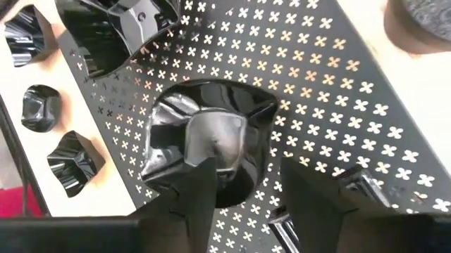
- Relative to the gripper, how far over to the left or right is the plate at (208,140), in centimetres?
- I'd say 2.4 cm to the left.
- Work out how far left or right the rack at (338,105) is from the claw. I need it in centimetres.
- 5.8 cm to the right, roughly.
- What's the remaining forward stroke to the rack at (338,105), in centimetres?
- Still 4.5 cm.
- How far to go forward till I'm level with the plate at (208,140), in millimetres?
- That'd be 32 mm.
